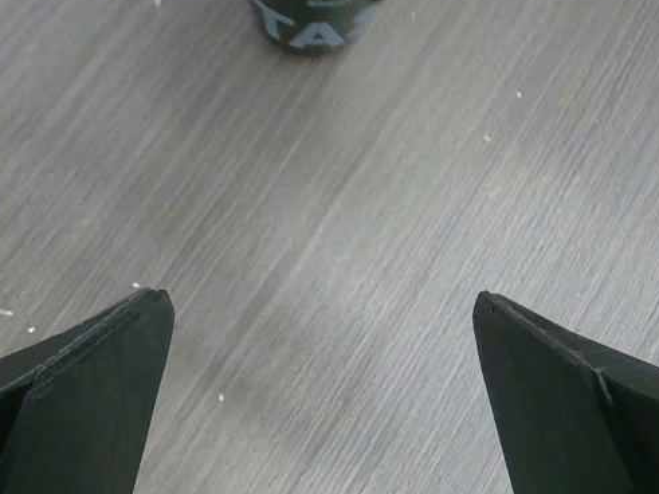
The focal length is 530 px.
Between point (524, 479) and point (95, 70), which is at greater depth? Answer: Point (95, 70).
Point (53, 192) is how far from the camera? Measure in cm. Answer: 27.7 centimetres.
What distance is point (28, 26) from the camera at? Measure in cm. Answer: 28.7 centimetres.
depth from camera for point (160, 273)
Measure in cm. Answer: 27.7 centimetres.
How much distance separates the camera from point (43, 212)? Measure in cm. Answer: 27.5 centimetres.
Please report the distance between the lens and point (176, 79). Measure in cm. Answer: 29.1 centimetres.
